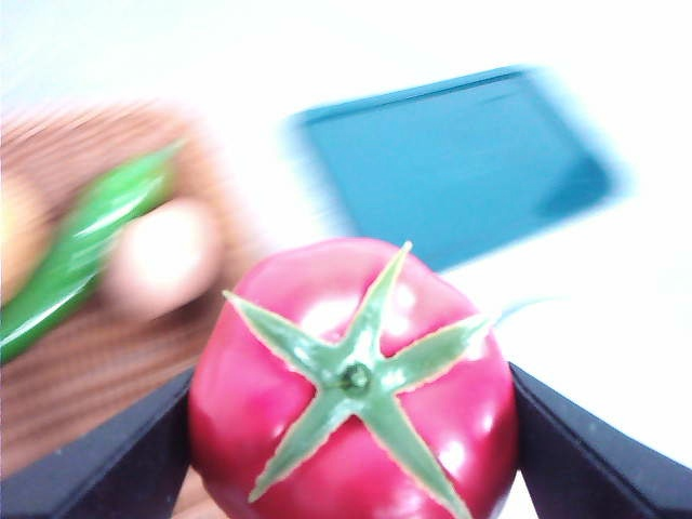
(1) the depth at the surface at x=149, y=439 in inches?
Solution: 3.7 inches
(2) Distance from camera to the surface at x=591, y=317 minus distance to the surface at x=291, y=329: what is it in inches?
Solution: 10.5 inches
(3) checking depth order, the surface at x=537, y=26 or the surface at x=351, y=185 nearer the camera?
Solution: the surface at x=351, y=185
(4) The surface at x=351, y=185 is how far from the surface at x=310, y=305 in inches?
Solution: 11.4 inches
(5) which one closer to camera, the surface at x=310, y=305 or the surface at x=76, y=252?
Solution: the surface at x=310, y=305
